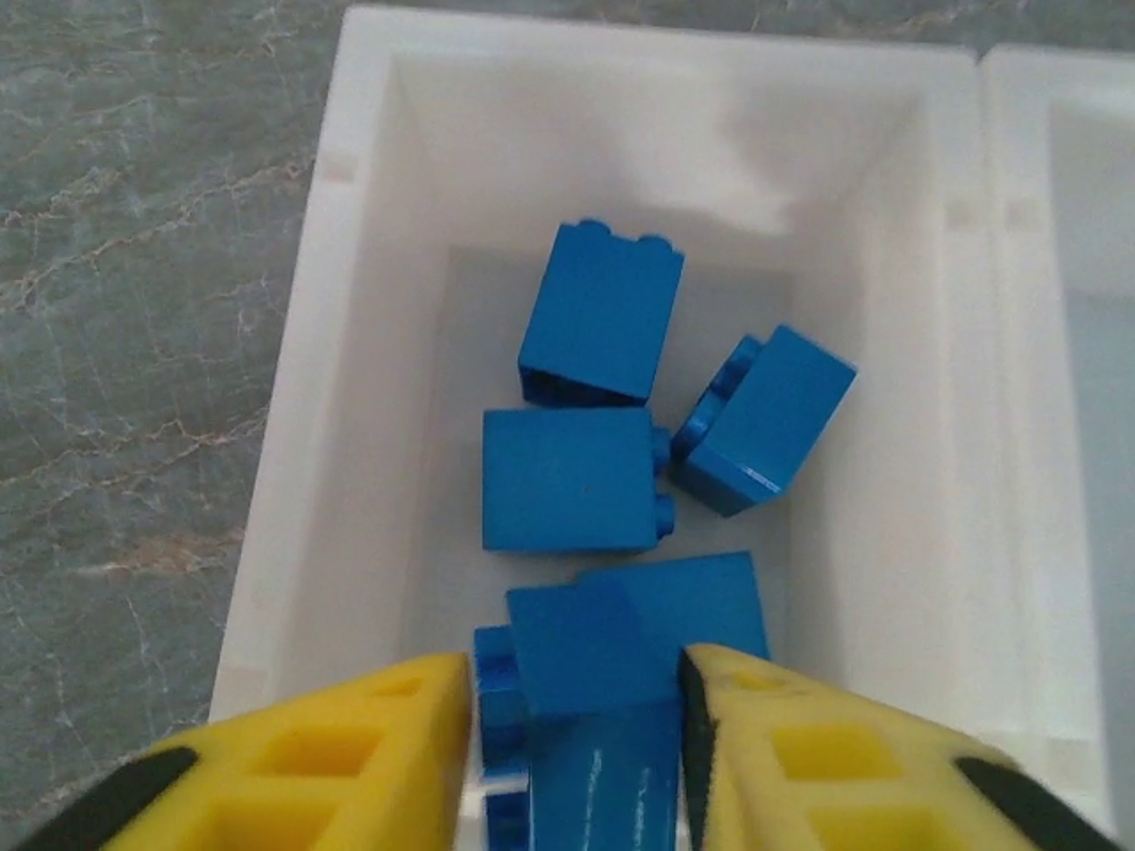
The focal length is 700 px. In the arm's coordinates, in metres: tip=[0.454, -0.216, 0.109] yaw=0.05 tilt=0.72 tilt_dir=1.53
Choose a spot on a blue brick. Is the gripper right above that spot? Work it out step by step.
Blue brick: at (594, 660)
Spot straight below the gripper: (567, 685)
Gap right in the picture ~ 0.004 m
Gap up in the picture ~ 0.003 m
Picture right, in the arm's axes = (cos(yaw), sin(yaw)) = (cos(0.05), sin(0.05)) = (0.999, 0.050)
Picture up, in the arm's axes = (-sin(yaw), cos(yaw)) = (-0.050, 0.999)
Move = gap right * picture right + gap up * picture up = 0.004 * (0.999, 0.050) + 0.003 * (-0.050, 0.999) = (0.004, 0.003) m
Goal = tip + move = (0.454, -0.216) + (0.004, 0.003) = (0.458, -0.213) m
Length of the move = sqrt(0.004**2 + 0.003**2) = 0.005 m
Lined up (within 0.02 m)? 0.005 < 0.02, so yes
